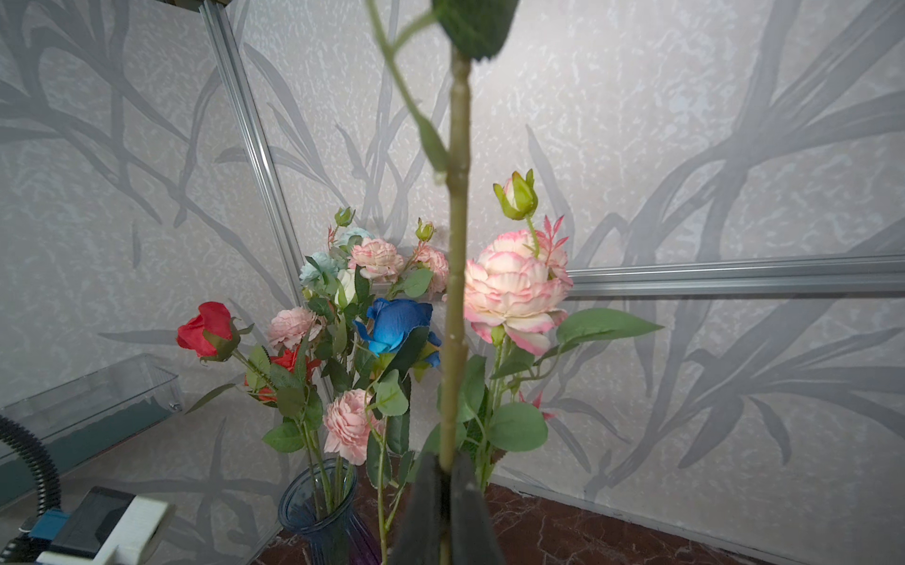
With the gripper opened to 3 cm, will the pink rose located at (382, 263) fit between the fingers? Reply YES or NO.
NO
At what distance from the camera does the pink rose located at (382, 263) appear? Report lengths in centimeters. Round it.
43
